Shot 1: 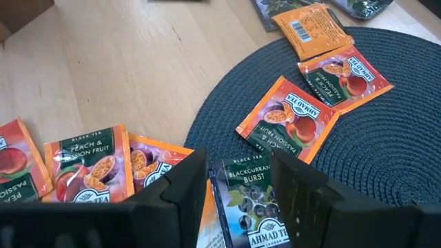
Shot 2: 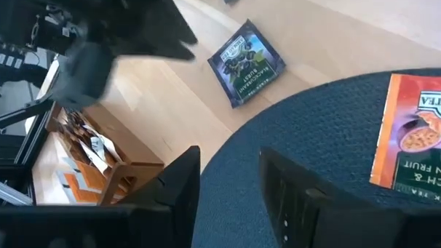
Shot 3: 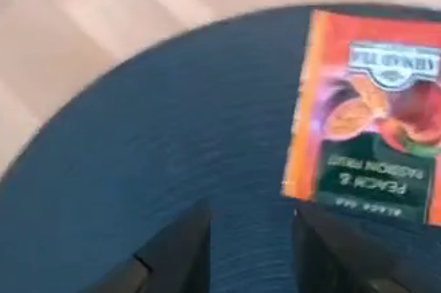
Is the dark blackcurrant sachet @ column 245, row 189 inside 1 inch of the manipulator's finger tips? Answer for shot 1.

no

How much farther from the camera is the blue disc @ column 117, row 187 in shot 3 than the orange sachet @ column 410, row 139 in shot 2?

2.1 inches

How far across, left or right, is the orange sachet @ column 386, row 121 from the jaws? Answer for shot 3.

2.3 inches to the right

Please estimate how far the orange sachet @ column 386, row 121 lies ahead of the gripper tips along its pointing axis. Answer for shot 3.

2.8 inches

